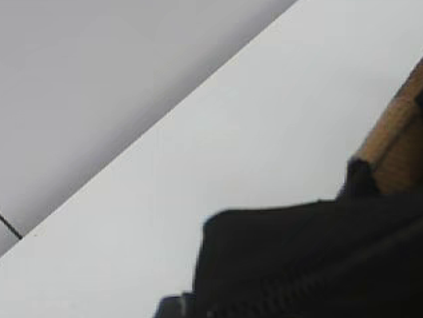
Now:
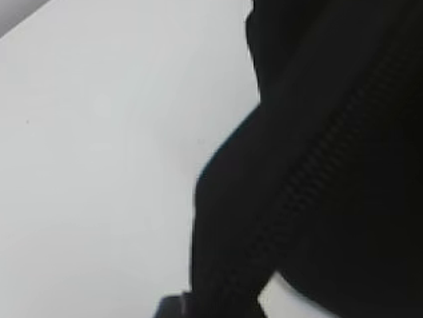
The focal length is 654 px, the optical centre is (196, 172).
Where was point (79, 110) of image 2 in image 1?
[121, 290]
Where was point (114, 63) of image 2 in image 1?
[150, 243]
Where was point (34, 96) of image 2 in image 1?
[77, 277]
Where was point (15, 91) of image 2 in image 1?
[59, 271]
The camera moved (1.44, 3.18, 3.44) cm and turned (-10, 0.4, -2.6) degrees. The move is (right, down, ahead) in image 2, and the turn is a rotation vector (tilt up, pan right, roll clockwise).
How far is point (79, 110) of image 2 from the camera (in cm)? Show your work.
Match in image 1: (121, 290)
Lens distortion: small
Without the rotation = (121, 290) rotated by (10, -0.4, 2.6) degrees = (115, 171)
Disparity in y = 171 - 110 = 61 px
Pixels from centre = 171 - 172 = -1 px
Depth = (focal length * move down - pixels from centre * move ahead) / disparity = (654 * 3.18 - (-1) * 3.44) / 61 = (2079.72 - (-3.44)) / 61 = 2083.16 / 61 = 34.2 cm
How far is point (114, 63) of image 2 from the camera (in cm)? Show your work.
Match in image 1: (150, 243)
Lens distortion: small
Without the rotation = (150, 243) rotated by (10, -0.4, 2.6) degrees = (145, 126)
Disparity in y = 126 - 63 = 63 px
Pixels from centre = 126 - 172 = -46 px
Depth = (focal length * move down - pixels from centre * move ahead) / disparity = (654 * 3.18 - (-46) * 3.44) / 63 = (2079.72 - (-158.24)) / 63 = 2237.96 / 63 = 35.5 cm
